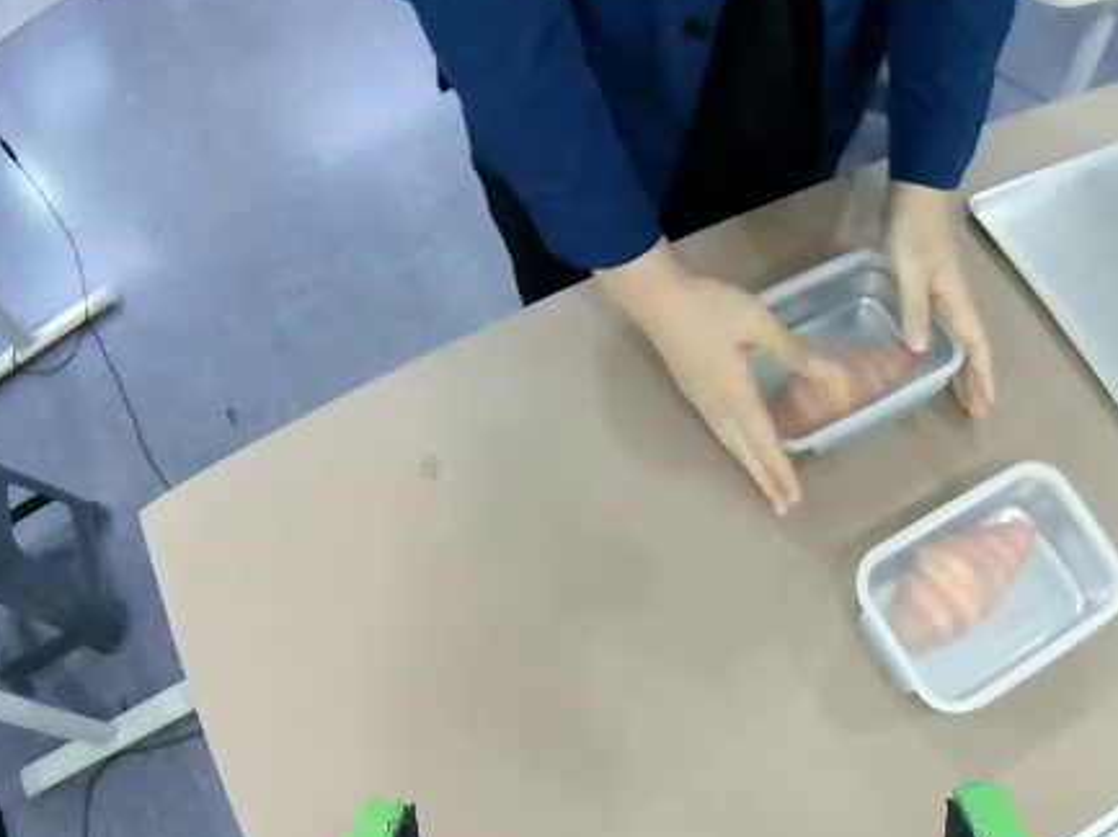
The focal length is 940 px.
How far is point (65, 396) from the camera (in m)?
1.781
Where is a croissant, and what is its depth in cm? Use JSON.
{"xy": [961, 574], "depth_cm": 66.4}
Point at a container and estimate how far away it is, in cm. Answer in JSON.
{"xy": [1072, 587], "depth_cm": 69.6}
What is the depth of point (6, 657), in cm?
158.4
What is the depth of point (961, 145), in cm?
67.5
